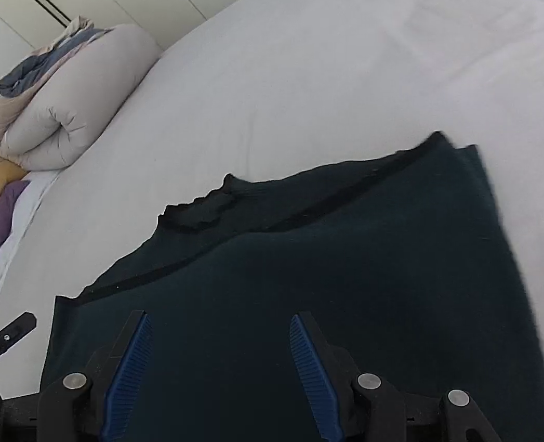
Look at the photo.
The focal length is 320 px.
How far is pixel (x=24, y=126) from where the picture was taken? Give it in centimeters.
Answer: about 94.4 centimeters
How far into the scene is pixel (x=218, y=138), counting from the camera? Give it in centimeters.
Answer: about 46.9 centimeters
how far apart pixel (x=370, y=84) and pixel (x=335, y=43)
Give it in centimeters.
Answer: about 15.1 centimeters
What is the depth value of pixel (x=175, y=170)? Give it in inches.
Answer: about 19.1 inches
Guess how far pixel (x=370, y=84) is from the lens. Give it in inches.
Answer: about 13.4 inches
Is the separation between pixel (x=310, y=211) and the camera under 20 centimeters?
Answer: no
